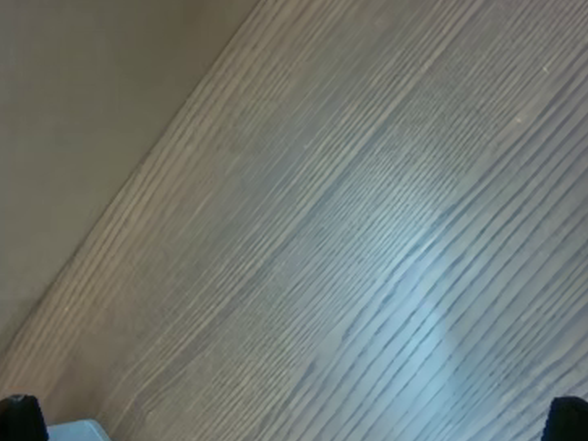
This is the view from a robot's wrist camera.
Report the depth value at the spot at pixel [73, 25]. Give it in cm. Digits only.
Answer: 36.5
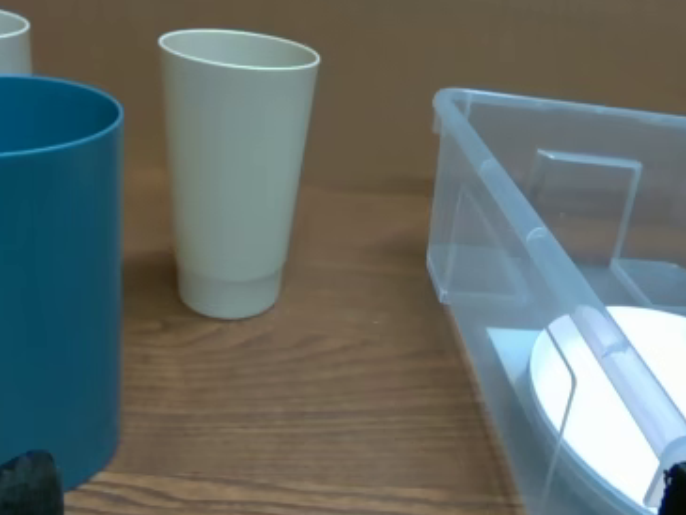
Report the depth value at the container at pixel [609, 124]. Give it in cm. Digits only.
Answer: 47.1
